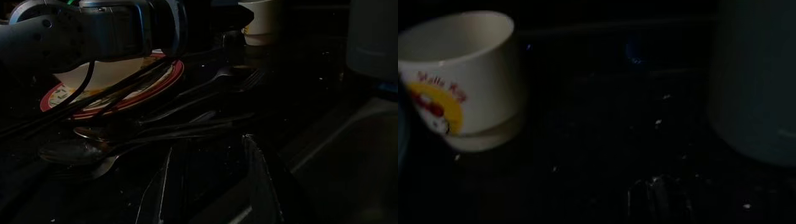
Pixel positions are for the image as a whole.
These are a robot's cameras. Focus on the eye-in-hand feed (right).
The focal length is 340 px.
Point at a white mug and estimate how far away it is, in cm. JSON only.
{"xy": [458, 78], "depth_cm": 20.9}
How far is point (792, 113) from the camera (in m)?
0.213
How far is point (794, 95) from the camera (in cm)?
20.4
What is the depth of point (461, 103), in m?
0.222
